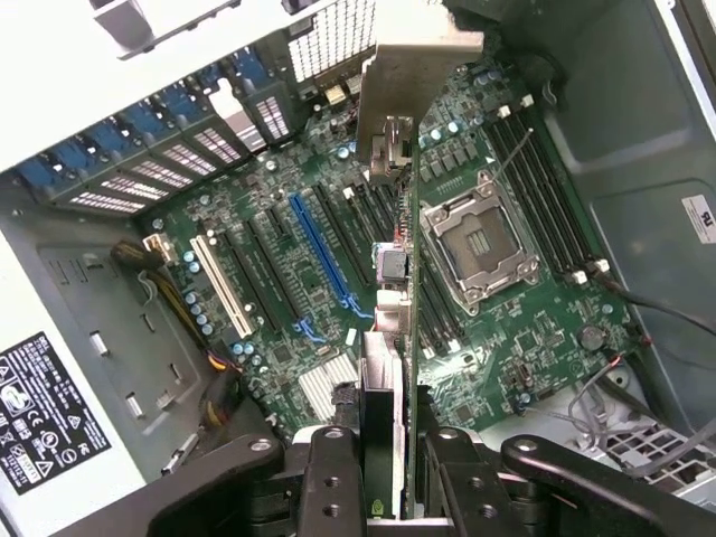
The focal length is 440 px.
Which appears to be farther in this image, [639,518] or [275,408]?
[275,408]

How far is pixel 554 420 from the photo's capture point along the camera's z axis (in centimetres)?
37.6

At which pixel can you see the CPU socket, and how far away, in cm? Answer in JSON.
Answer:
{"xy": [482, 241], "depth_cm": 35.6}

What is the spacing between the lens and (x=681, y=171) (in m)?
0.252

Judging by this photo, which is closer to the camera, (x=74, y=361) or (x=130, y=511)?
(x=130, y=511)

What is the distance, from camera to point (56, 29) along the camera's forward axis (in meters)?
0.353

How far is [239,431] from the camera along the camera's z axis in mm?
285

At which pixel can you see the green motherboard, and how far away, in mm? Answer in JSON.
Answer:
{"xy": [509, 347], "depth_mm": 363}

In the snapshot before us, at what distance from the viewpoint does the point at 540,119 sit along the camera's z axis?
35.2 cm

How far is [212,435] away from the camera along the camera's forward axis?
271mm

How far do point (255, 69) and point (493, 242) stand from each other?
222 millimetres

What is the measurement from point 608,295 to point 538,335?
68 mm

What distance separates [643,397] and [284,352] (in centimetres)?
32.1

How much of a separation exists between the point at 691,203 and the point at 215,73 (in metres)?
0.280

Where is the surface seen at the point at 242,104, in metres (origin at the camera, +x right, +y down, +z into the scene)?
(-0.064, -0.095, 0.246)

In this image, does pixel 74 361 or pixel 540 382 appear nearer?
pixel 74 361

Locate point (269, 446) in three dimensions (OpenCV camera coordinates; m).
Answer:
(-0.020, 0.040, 0.101)

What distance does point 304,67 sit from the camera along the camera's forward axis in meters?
0.288

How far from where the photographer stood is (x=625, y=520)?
8.0cm

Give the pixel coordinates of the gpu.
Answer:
[394,280]
